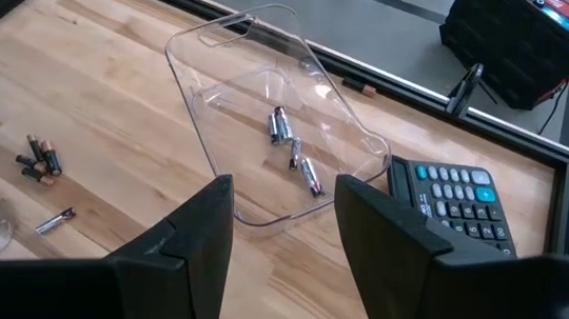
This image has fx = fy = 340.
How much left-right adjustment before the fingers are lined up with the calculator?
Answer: Right 218 mm.
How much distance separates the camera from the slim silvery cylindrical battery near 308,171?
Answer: 438 mm.
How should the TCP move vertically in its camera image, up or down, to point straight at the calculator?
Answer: Down.
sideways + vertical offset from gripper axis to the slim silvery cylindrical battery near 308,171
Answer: Right 57 mm, then down 147 mm.
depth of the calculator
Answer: 404 mm.
